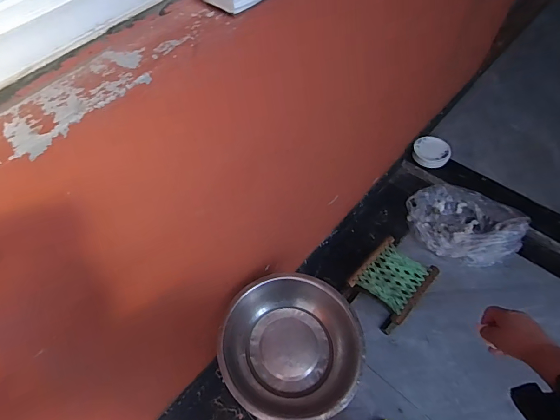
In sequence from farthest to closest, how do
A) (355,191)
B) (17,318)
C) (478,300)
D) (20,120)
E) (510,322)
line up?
(355,191) > (478,300) > (510,322) > (17,318) > (20,120)

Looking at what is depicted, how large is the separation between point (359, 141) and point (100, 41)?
132.9cm

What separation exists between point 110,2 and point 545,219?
1795 mm

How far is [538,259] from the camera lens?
1551mm

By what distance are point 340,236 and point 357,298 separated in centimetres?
27.2

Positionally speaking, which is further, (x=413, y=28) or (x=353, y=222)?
(x=353, y=222)

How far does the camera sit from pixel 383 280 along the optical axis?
52.29 inches

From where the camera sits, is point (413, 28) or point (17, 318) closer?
point (17, 318)

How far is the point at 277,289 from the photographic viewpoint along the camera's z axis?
943 millimetres

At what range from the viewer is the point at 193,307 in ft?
3.945

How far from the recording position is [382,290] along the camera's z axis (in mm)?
1305

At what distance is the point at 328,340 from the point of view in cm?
94.3

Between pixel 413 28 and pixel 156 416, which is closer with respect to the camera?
pixel 156 416

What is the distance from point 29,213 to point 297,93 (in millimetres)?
1288

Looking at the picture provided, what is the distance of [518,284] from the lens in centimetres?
148.7

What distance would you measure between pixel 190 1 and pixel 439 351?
1.378 metres

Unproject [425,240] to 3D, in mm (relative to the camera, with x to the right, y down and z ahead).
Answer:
(618, 131, 1560)

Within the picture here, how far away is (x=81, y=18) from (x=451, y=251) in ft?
4.950

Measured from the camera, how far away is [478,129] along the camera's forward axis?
180.0cm

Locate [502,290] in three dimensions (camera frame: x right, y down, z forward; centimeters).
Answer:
(87.4, 32.1, 147.5)

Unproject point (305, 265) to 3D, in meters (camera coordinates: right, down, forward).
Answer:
(0.098, 0.227, 1.438)

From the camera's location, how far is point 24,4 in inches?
14.35

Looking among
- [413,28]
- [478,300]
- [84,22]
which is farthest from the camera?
[478,300]
